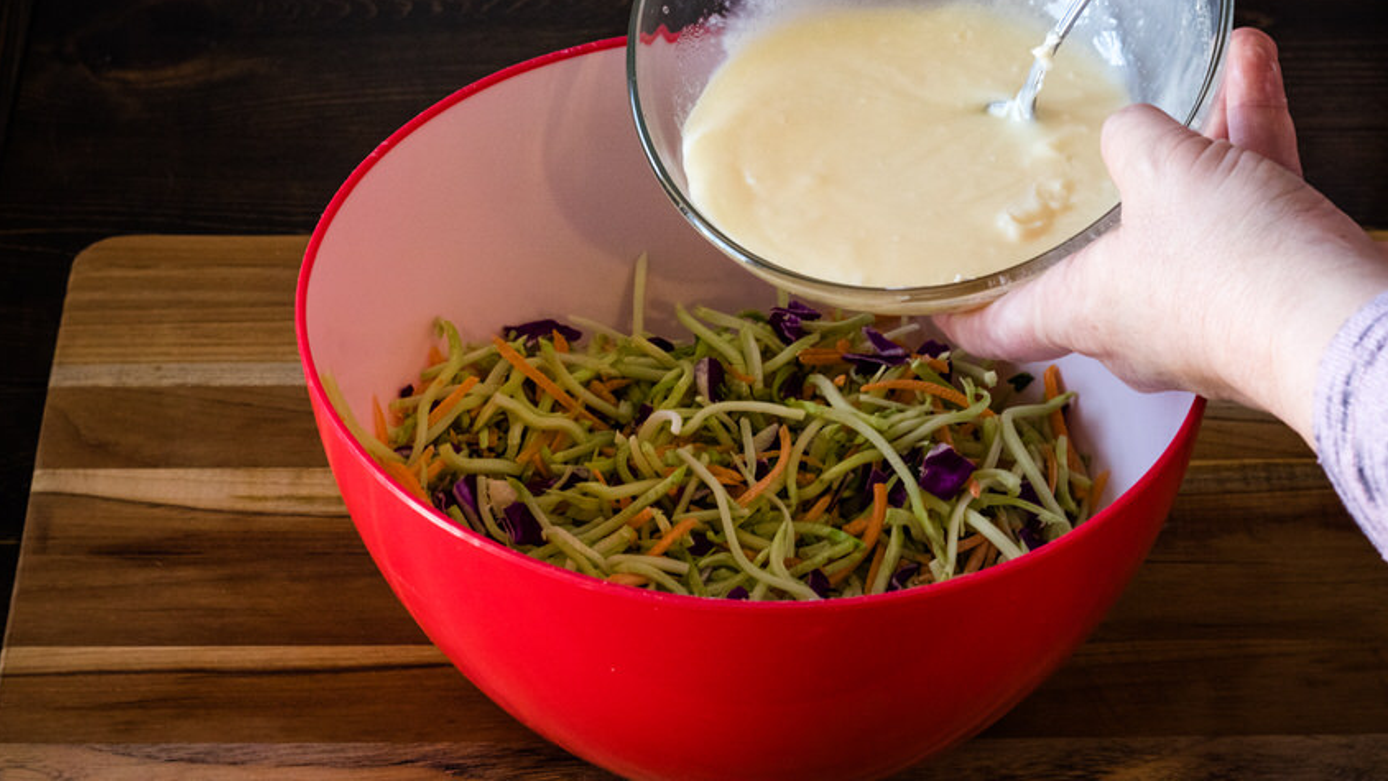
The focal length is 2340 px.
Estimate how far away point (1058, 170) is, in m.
0.667
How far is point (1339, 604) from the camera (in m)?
0.750
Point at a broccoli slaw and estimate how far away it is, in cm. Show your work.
Position in the image: (735, 448)
Opposite edges: (347, 421), (1104, 480)
Size in the image = √((1104 − 347)² + (480 − 421)²) = 759 px
True size ≈ 23.5 cm
Distance from the camera = focal length × true size ÷ size in the image = 2340 × 23.5 ÷ 759 = 72.5 cm
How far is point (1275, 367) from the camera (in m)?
0.578
